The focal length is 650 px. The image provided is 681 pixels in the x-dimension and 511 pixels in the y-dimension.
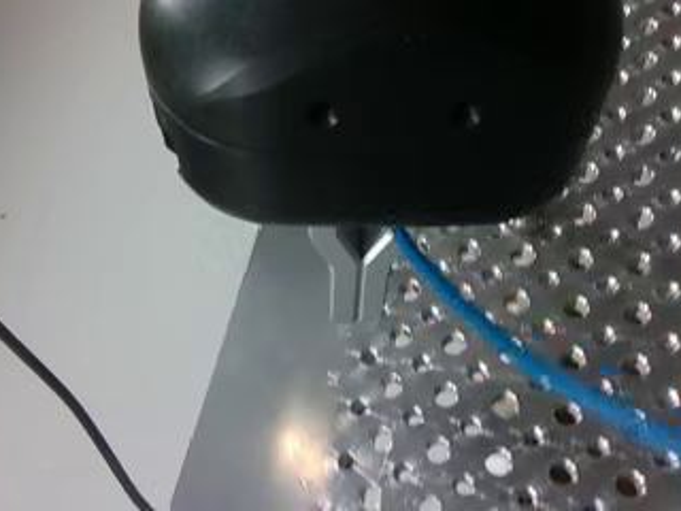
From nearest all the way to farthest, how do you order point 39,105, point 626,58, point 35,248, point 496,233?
point 496,233 < point 626,58 < point 35,248 < point 39,105

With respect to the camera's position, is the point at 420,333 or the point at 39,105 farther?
the point at 39,105

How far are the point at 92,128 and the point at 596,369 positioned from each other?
0.908 feet

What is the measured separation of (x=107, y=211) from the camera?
0.32 meters

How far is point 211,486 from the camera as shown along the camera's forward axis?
0.23 m

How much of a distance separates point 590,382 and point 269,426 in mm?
115

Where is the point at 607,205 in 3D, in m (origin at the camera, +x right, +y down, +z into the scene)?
(0.103, -0.019, 0.256)

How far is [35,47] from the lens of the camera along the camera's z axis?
15.46 inches

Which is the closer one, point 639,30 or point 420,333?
point 420,333

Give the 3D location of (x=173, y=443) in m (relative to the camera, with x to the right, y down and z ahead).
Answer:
(-0.065, 0.073, 0.248)

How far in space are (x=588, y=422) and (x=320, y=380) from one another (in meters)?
0.10

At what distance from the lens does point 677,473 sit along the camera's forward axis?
0.21 m

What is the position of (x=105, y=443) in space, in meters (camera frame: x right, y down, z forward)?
(-0.094, 0.075, 0.253)

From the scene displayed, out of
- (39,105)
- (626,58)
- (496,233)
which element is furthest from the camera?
(39,105)

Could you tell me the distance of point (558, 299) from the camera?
0.24m

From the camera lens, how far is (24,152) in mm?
351

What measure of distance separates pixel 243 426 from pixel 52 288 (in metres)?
0.13

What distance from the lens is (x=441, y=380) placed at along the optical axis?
23.6 cm

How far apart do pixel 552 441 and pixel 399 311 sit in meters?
0.07

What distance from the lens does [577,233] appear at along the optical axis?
9.99 inches

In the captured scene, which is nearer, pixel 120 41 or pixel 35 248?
pixel 35 248

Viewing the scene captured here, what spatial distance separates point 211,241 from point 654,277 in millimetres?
181

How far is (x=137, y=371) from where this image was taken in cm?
26.8
